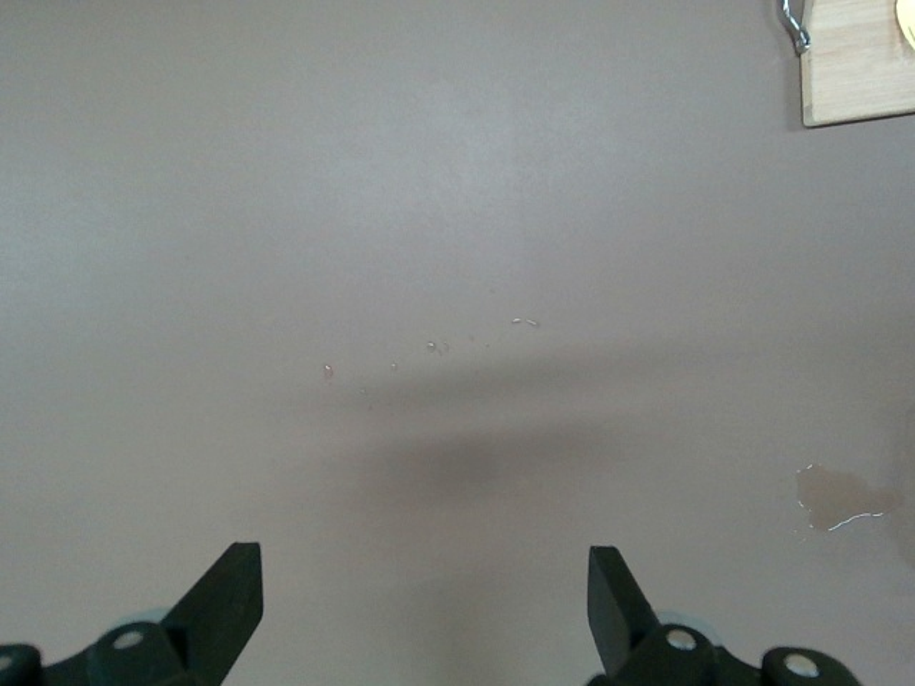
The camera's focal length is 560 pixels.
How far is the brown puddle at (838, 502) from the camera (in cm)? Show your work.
True size ≈ 8.6 cm
Edges: (798, 491), (882, 514)
Size in pixels = √((882 - 798)² + (514 - 491)²) = 87 px
Depth = focal length × true size / size in pixels = 560 × 8.6 / 87 = 55.4 cm
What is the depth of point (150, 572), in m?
0.579
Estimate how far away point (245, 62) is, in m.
0.489
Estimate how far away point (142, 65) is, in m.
0.493
